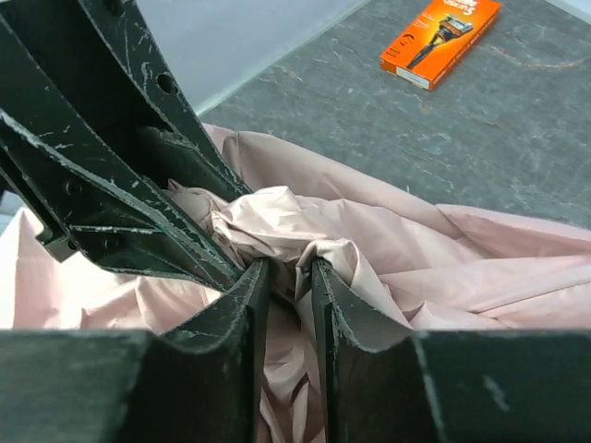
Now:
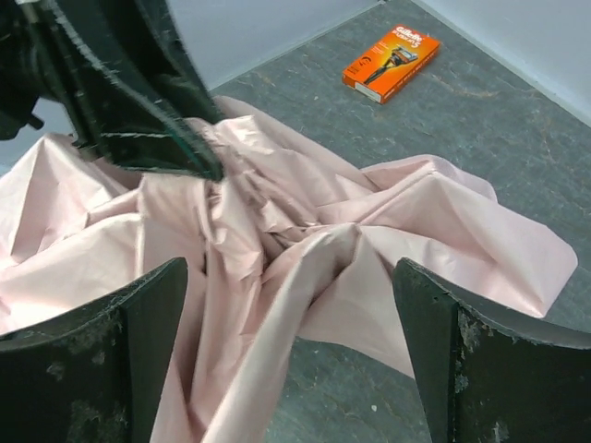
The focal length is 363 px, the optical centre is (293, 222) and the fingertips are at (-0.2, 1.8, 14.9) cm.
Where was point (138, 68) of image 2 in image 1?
[99, 134]
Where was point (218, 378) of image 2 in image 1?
out of view
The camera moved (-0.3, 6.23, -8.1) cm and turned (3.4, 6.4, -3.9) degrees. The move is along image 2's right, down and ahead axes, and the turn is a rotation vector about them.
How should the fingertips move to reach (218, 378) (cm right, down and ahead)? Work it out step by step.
Match in image 1: out of view, so can't triangulate
Estimated depth ≈ 21.6 cm
Right of the camera = (x − centre x) × depth ÷ focal length = (218 − 293) × 21.6 ÷ 363 = -4.5 cm
Down from the camera = (y − centre y) × depth ÷ focal length = (378 − 222) × 21.6 ÷ 363 = 9.3 cm
From the fingertips = (right, down, depth) − fingertips = (-4.5, 9.3, 21.6) − (-0.2, 1.8, 14.9) = (-4.3, 7.5, 6.7) cm
Between the fingers? no
